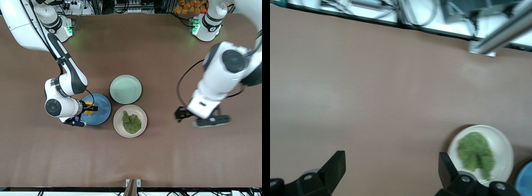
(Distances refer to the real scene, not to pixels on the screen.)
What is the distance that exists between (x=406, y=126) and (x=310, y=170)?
0.295m

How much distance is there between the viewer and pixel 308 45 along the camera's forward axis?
45.8 centimetres

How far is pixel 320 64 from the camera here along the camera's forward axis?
45.7cm

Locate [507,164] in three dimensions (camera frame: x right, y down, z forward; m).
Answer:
(0.312, 0.193, 0.466)

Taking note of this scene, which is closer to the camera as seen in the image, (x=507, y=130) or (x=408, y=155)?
(x=408, y=155)

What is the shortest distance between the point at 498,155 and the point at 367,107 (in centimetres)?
41.8

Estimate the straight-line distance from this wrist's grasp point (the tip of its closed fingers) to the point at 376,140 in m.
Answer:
0.305

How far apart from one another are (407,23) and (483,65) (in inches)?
10.72

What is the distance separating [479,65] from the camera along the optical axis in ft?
1.633

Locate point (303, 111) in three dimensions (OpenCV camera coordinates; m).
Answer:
(-0.279, 0.034, 0.446)

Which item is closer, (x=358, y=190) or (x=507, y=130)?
(x=358, y=190)

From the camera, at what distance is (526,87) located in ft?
1.663

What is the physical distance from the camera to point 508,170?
1.519 feet

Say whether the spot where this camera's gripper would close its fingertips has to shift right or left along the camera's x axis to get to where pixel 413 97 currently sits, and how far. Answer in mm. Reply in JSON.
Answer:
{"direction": "right", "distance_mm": 42}

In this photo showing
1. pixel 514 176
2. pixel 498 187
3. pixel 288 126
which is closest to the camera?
pixel 498 187

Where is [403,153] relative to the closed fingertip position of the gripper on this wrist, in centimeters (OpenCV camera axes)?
(1.4, 9.4, 29.7)

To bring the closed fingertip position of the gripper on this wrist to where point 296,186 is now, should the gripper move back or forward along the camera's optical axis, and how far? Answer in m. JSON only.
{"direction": "back", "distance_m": 0.066}

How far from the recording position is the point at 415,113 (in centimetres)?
47.1

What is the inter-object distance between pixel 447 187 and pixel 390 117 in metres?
0.374

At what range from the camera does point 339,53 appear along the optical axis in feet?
1.522

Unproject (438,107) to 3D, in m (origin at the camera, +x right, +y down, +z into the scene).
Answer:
(0.110, 0.024, 0.478)

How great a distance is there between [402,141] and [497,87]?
341 mm

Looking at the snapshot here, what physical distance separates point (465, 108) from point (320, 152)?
1.456ft

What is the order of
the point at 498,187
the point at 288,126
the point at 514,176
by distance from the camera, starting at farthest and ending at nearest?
the point at 514,176 > the point at 288,126 > the point at 498,187

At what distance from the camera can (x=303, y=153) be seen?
0.439 m

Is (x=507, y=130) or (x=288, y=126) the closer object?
(x=288, y=126)

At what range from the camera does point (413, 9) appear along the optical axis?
1.583 ft
